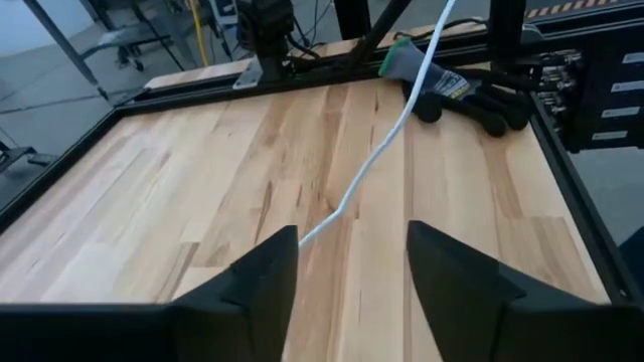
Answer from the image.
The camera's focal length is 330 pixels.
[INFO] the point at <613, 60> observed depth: 43.9 cm.
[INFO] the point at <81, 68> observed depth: 302.2 cm.
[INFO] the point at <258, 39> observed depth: 51.9 cm.
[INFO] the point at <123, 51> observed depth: 351.1 cm.
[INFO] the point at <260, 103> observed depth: 57.0 cm.
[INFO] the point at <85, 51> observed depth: 305.2 cm.
